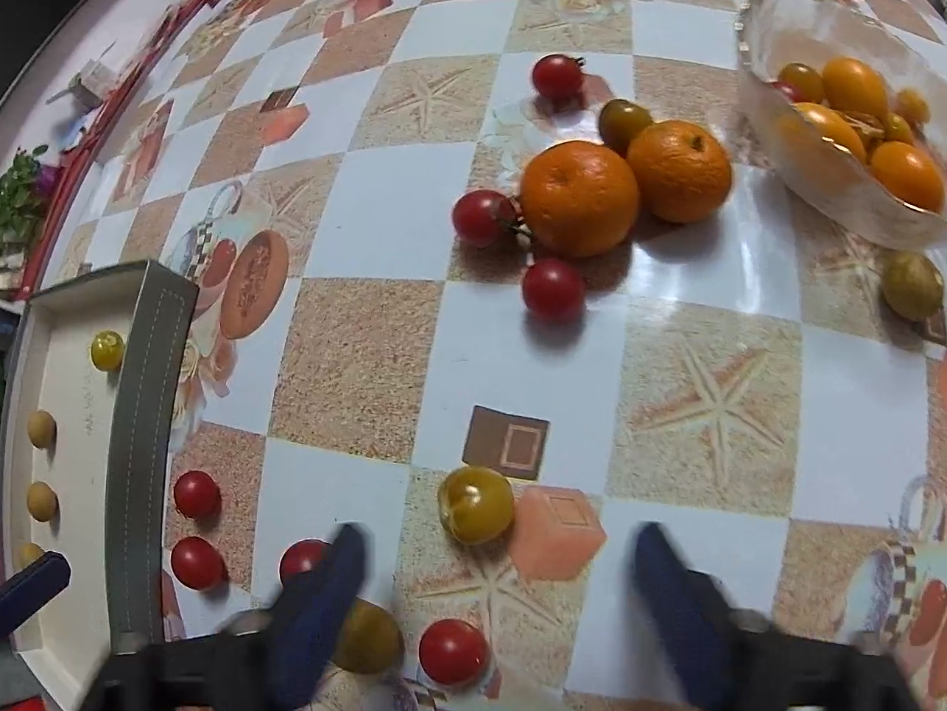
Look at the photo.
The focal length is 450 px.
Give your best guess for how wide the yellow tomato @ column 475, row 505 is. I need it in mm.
22mm
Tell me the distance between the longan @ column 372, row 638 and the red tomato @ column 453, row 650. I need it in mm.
25mm
